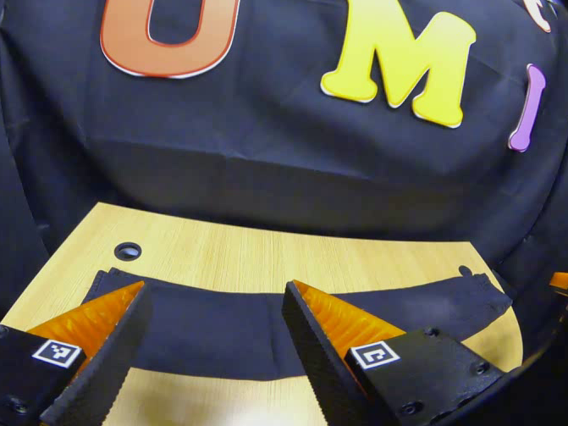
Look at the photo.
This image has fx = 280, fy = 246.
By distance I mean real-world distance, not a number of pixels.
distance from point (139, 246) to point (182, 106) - 34.4 centimetres.
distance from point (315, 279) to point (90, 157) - 60.9 centimetres.
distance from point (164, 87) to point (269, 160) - 27.7 centimetres.
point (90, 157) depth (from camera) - 50.8 centimetres.
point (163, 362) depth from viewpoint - 31.5 centimetres.
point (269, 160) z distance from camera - 55.6 centimetres.
